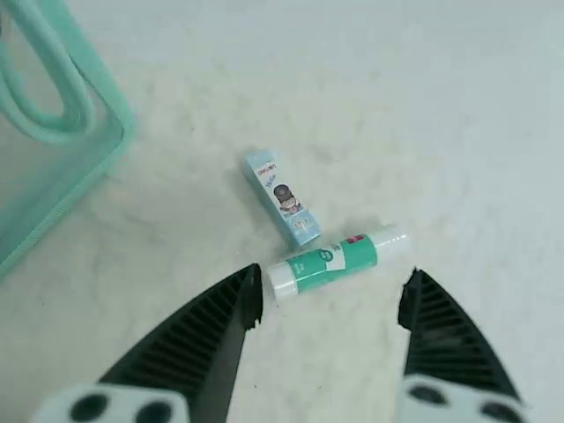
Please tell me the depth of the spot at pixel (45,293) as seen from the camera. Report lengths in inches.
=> The spot at pixel (45,293) is at a depth of 8.0 in.
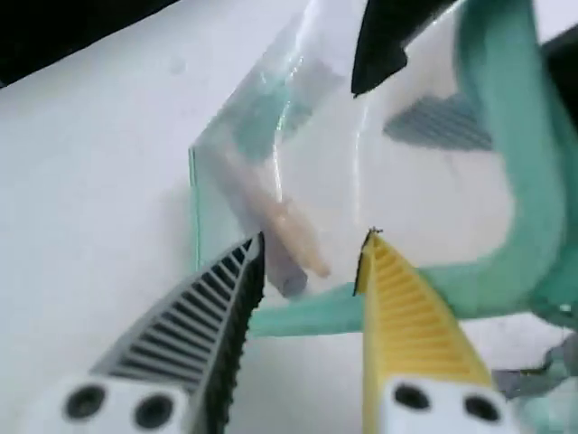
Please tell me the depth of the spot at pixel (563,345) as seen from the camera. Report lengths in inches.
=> The spot at pixel (563,345) is at a depth of 8.8 in.
